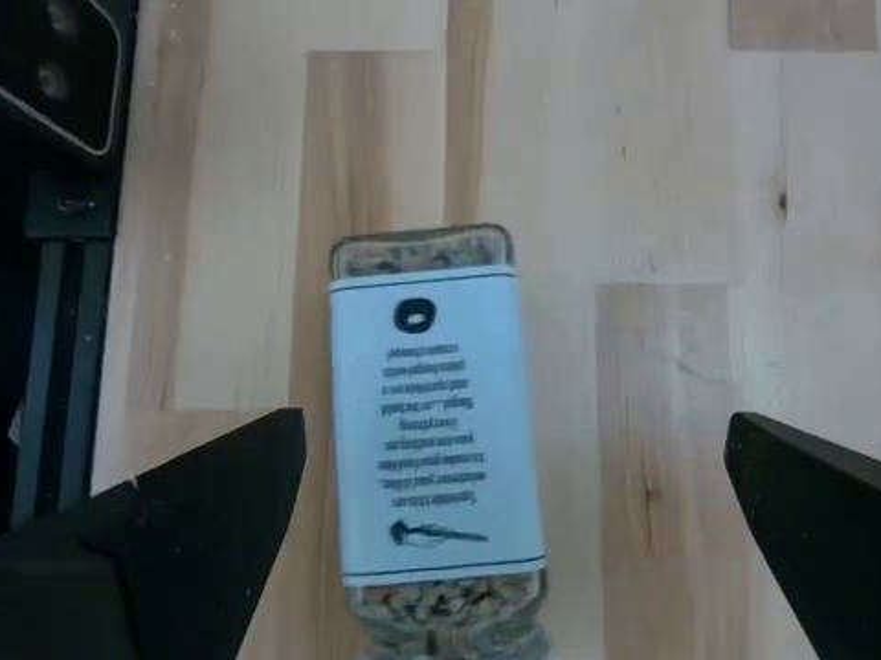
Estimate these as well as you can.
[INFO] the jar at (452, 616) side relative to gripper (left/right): Left
